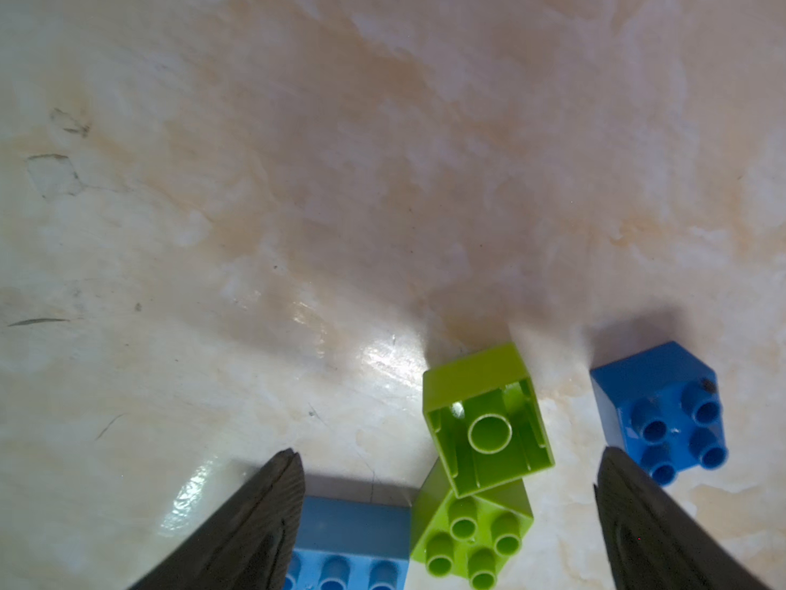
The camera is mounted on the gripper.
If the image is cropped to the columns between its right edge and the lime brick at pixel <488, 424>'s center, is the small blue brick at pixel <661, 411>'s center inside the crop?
yes
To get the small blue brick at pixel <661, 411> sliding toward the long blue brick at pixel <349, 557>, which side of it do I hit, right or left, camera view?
right
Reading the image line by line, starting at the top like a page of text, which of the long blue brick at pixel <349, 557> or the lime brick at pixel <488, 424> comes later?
the long blue brick
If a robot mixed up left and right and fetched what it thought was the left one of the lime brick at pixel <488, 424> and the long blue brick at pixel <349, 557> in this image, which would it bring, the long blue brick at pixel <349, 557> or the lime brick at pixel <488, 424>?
the lime brick
